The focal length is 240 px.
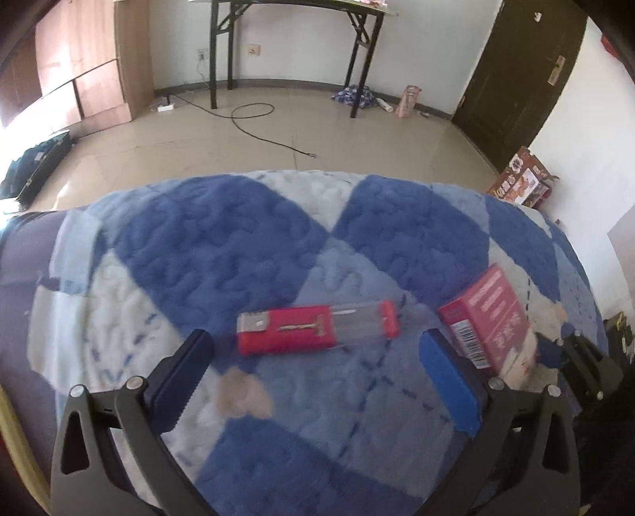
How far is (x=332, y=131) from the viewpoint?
1.149 m

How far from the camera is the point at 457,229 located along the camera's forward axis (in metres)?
0.174

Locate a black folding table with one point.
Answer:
[293, 3]

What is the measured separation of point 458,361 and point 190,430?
0.125 meters

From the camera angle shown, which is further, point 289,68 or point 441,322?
point 289,68

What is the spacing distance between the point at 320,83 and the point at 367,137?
0.670 m

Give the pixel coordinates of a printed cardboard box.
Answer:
(524, 183)

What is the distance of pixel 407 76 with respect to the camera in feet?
4.430

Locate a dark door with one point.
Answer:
(516,79)

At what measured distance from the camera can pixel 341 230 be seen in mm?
153

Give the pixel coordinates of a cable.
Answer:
(254,115)

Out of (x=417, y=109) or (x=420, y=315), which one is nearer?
(x=420, y=315)

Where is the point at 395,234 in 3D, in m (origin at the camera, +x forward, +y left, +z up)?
(0.159, -0.053, 0.016)

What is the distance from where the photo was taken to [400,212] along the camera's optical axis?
169mm

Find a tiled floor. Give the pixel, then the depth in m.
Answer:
(278, 131), 1.071 m

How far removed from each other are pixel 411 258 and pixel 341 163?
37.94 inches

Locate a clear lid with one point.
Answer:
(359, 323)

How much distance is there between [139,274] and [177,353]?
0.204 ft

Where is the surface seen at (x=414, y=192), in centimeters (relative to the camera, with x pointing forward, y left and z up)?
(18.2, -7.9, 5.4)

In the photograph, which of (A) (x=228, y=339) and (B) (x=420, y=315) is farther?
(B) (x=420, y=315)

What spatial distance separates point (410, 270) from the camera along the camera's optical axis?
149 mm

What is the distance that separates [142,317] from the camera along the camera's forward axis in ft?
0.342

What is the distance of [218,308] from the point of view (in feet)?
0.389
